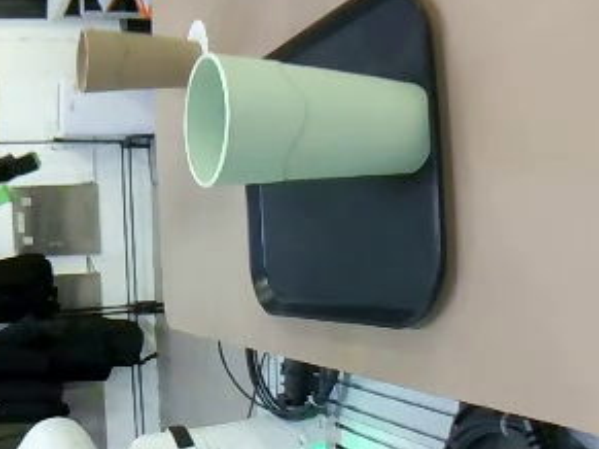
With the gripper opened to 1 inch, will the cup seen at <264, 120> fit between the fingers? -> Nope.
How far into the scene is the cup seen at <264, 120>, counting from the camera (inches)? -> 17.3
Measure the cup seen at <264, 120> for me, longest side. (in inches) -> 6.7
